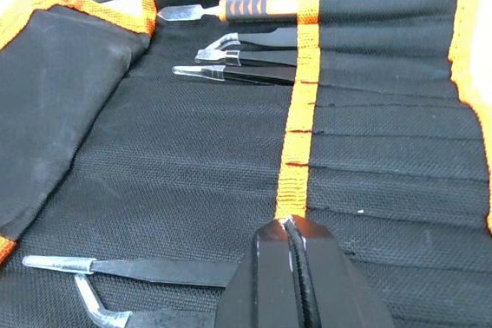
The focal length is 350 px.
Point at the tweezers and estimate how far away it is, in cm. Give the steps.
Position in the image: (252, 75)
Edges: (173, 73), (294, 76)
Size in the image = √((294 − 173)² + (76 − 73)²) = 121 px
Real size ≈ 5.6 cm
Depth = focal length × real size / size in the image = 350 × 5.6 / 121 = 16.2 cm
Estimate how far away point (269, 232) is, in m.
0.09
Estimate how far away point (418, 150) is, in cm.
11.8
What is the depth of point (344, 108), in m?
0.14
